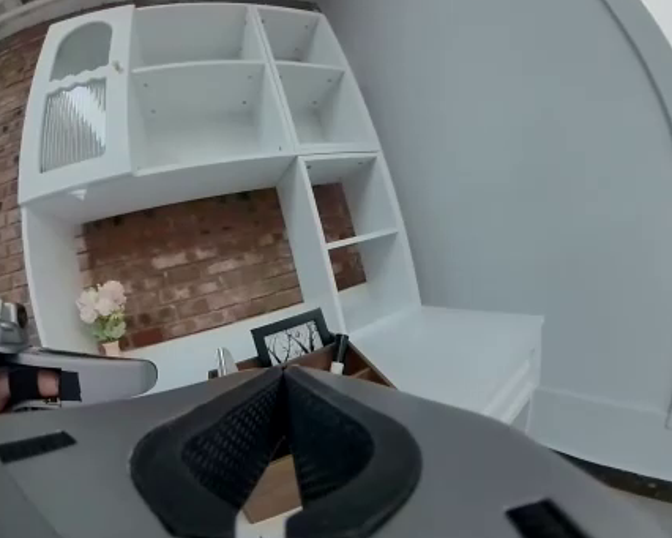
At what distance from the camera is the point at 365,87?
95.6 centimetres

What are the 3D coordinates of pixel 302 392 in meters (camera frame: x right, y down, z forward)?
(-0.013, 0.052, 0.095)

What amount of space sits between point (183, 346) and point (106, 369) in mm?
600

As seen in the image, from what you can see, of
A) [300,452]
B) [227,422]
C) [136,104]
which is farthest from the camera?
[136,104]

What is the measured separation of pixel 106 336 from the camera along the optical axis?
0.452m

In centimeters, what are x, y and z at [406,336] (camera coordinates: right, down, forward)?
(17.7, 16.8, 59.5)

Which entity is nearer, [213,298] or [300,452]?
[300,452]

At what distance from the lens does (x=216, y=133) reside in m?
0.681

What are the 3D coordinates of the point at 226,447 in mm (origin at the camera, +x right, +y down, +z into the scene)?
(-33, 60, 64)

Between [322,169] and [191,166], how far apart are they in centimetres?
38.6

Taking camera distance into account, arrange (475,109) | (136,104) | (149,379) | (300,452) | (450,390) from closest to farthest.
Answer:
1. (300,452)
2. (149,379)
3. (450,390)
4. (136,104)
5. (475,109)

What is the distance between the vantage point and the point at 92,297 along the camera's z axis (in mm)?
401

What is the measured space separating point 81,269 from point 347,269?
0.986 metres

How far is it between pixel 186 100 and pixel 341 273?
84.3 centimetres

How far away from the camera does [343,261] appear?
96.8 cm

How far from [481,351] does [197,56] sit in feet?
4.295

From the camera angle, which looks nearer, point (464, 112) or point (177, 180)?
point (177, 180)

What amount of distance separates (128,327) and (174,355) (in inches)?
9.32

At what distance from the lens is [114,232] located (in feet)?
1.868

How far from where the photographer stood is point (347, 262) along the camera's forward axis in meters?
0.977

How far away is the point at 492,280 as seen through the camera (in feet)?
2.587

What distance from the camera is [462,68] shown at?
623 mm

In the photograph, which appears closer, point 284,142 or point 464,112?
point 284,142
